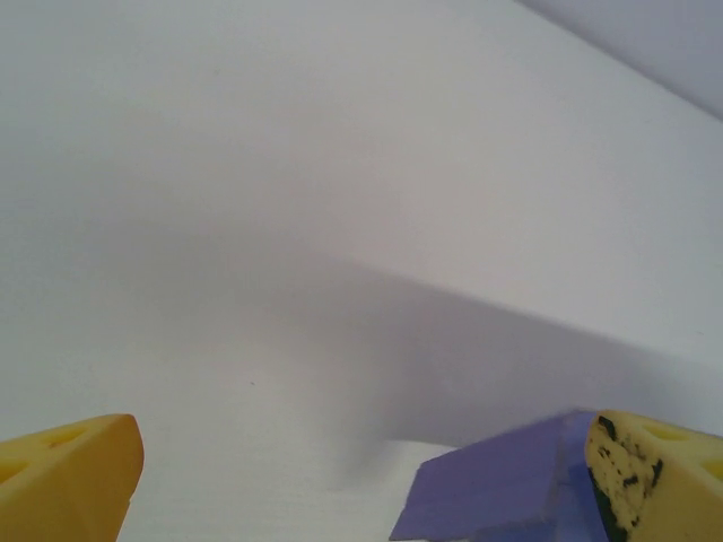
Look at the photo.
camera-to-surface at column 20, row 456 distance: 7 cm.
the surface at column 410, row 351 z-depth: 26 cm.
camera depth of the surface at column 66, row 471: 7 cm.
